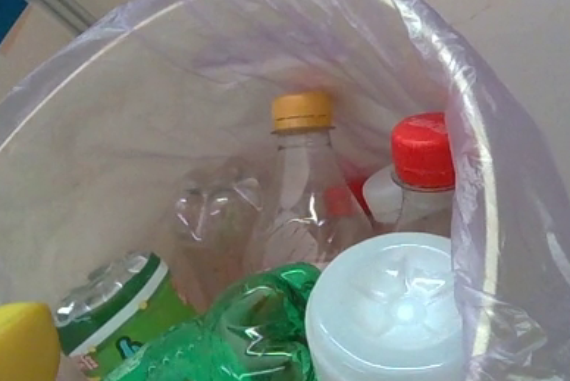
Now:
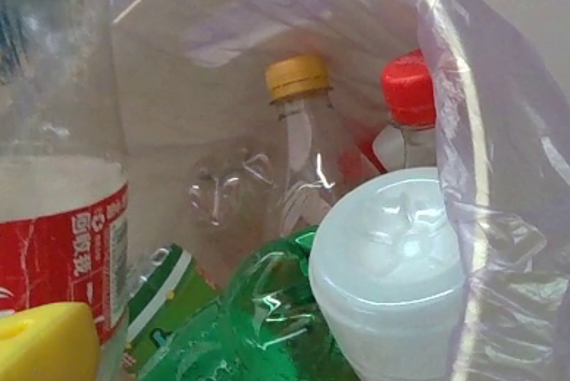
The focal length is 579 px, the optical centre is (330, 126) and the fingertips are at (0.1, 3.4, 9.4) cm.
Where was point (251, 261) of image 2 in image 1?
[239, 290]
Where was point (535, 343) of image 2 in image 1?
out of view
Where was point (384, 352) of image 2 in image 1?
out of view
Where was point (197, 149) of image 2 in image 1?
[189, 161]
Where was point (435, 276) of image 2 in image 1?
[428, 347]
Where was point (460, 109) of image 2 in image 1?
[479, 197]
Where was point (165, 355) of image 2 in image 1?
[134, 367]
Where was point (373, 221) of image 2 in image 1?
[373, 279]
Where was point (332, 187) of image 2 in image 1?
[322, 225]
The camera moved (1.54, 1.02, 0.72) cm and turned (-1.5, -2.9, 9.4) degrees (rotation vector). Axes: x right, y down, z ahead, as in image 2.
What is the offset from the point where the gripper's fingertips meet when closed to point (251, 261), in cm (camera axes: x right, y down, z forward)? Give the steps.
Same point in image 1: (239, 290)
Lens distortion: small
Corrected for the turn = (239, 290) rotated by (1.5, 2.9, -9.4) degrees = (296, 283)
Shift in x = 296 - 251 = 45 px
Pixels from centre = 296 - 330 = -34 px
Depth = (focal length * move right - pixels from centre * move ahead) / shift = (579 * 1.54 - (-34) * 0.72) / 45 = (891.66 - (-24.48)) / 45 = 916.14 / 45 = 20.4 cm
Right of the camera = (x - centre x) * depth / focal length = (251 - 330) * 20.4 / 579 = -2.8 cm
Down from the camera = (y - centre y) * depth / focal length = (261 - 126) * 20.4 / 579 = 4.8 cm
Offset = (right, down, depth) - fingertips = (-2.8, 4.8, 20.4) - (0.1, 3.4, 9.4) = (-2.9, 1.4, 11.0) cm
Between the fingers? no
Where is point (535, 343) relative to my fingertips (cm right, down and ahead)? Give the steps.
Same point in image 1: out of view, so can't triangulate
Depth by eye ~ 10.5 cm
Right of the camera = (x - centre x) * depth / focal length = (535 - 330) * 10.5 / 579 = 3.7 cm
Down from the camera = (y - centre y) * depth / focal length = (343 - 126) * 10.5 / 579 = 3.9 cm
Offset = (right, down, depth) - fingertips = (3.7, 3.9, 10.5) - (0.1, 3.4, 9.4) = (3.6, 0.5, 1.1) cm
Between the fingers? maybe
